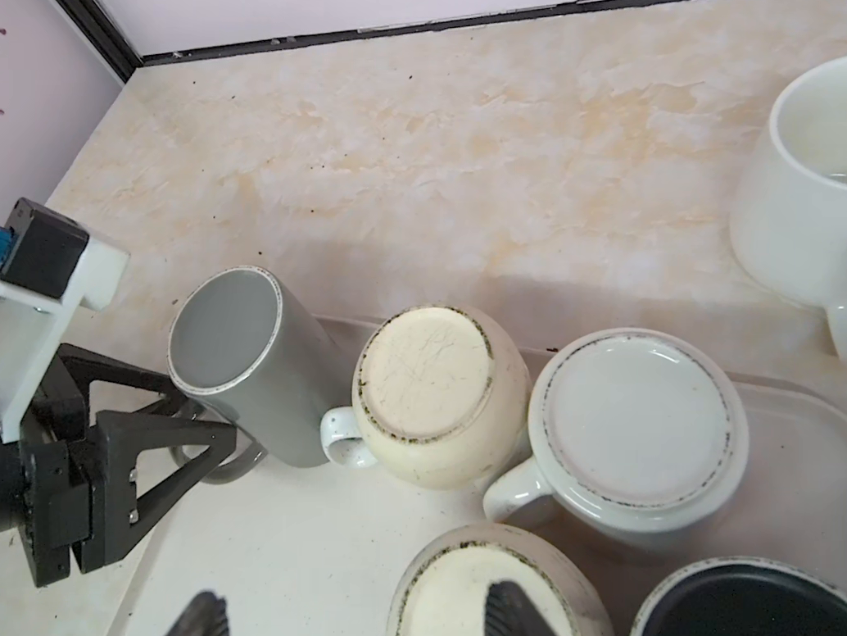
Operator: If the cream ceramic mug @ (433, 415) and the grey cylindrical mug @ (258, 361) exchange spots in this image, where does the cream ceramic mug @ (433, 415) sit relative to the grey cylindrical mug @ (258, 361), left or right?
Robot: Left
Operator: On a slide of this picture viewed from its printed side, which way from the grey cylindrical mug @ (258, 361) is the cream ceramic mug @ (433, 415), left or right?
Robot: Right
